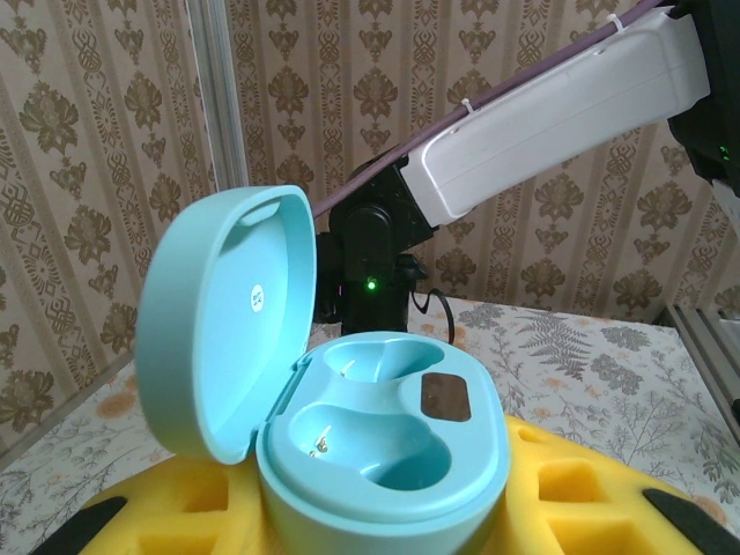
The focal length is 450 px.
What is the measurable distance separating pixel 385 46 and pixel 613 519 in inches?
26.58

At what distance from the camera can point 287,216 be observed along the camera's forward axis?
0.341 ft

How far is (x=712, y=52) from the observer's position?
0.776ft

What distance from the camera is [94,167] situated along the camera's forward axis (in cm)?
53.7

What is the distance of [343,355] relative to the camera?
105 mm

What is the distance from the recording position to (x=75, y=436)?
18.55 inches

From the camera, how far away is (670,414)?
1.621 feet

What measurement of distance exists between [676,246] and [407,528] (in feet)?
2.410

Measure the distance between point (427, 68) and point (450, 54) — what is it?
3.6 cm

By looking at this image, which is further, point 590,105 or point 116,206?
point 116,206

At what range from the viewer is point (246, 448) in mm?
75

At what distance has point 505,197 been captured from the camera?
0.682 m

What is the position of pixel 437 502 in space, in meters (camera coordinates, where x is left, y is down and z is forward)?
(-0.009, 0.031, 0.061)

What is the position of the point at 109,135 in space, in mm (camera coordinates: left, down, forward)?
(327, -176, 551)

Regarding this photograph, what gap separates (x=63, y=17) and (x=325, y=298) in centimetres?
43.2

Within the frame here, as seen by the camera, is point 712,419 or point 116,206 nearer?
point 712,419

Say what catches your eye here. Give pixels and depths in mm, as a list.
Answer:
- teal charging case (393, 451): 78 mm
- lid (226, 335): 85 mm

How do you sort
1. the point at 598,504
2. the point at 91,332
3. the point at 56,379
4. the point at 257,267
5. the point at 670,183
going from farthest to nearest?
the point at 670,183 > the point at 91,332 > the point at 56,379 > the point at 257,267 > the point at 598,504
